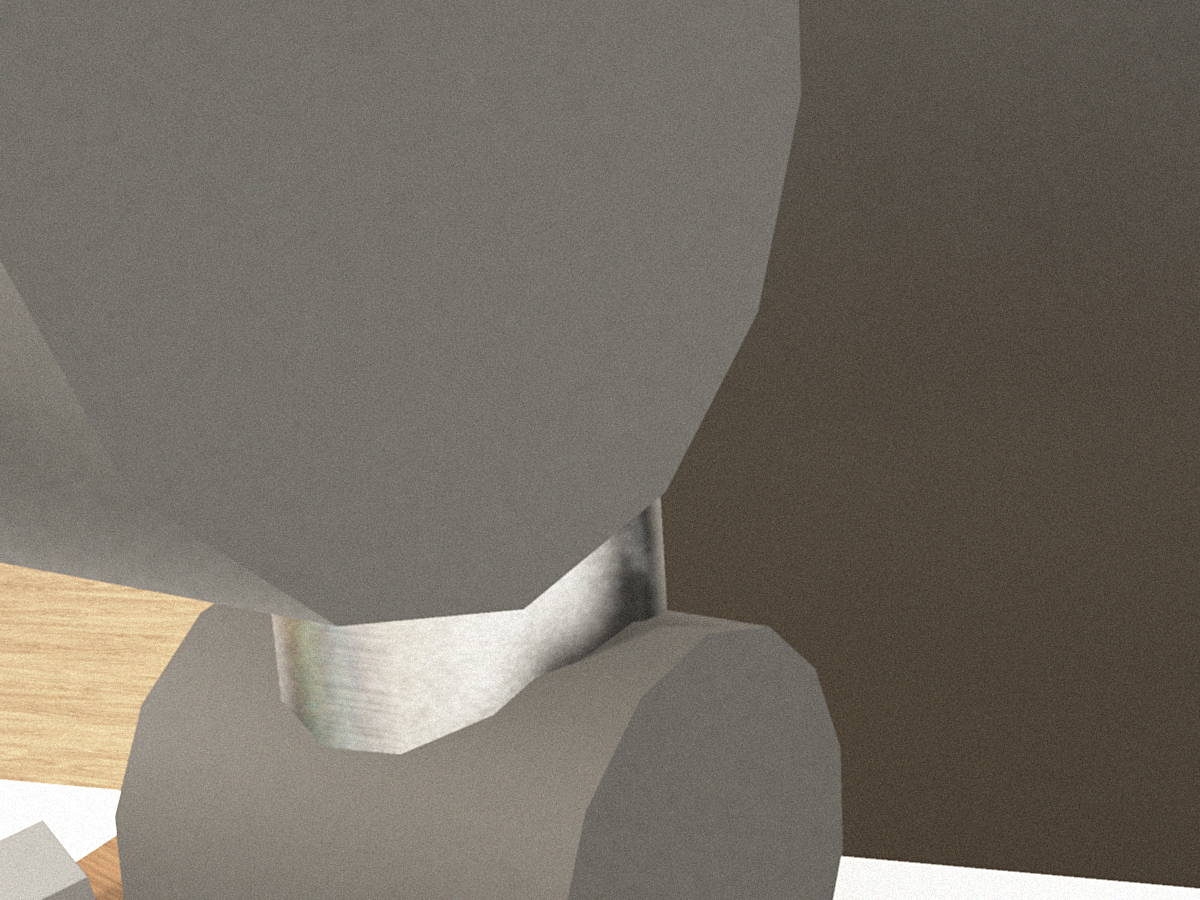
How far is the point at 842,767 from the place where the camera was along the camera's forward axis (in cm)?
99.3

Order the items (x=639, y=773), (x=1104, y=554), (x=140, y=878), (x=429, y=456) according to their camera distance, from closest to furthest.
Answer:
(x=429, y=456) < (x=639, y=773) < (x=140, y=878) < (x=1104, y=554)

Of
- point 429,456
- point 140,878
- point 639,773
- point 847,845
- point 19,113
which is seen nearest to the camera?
point 19,113

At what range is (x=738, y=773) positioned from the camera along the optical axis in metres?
0.38

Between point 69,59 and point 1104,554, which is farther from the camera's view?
point 1104,554

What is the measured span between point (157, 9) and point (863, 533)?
81.7 centimetres

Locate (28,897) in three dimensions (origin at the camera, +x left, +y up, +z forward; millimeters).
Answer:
(175, -137, 566)

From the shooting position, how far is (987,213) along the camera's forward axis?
2.714ft

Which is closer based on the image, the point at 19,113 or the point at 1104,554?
the point at 19,113

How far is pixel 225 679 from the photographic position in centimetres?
39.6

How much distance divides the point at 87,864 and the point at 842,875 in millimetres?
270

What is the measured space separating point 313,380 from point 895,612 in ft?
2.68

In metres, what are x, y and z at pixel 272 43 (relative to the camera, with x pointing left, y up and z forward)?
(0.024, 0.030, 0.136)

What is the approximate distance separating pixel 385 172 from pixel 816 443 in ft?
2.54

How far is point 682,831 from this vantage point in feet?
1.19

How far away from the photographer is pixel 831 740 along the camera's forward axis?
41.2 cm

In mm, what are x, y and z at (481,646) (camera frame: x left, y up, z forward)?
(23, -38, 355)

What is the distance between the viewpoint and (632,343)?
0.18 m

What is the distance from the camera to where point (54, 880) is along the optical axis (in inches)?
22.52

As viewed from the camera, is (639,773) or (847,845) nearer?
(639,773)

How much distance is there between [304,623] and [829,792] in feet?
0.41

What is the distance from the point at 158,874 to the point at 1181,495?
588mm

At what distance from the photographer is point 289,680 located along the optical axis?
0.38 metres
